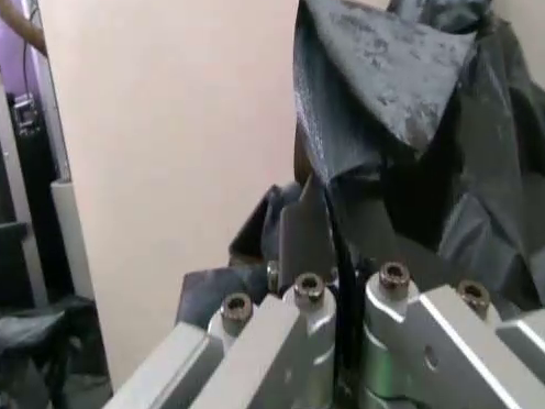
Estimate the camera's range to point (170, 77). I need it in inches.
approx. 18.9 in

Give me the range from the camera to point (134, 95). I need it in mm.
approx. 508 mm

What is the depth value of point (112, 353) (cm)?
approx. 61.6 cm

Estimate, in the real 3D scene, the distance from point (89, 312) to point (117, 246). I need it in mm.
approx. 269 mm

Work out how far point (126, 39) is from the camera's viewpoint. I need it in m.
approx. 0.495 m

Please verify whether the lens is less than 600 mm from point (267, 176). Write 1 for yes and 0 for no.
1

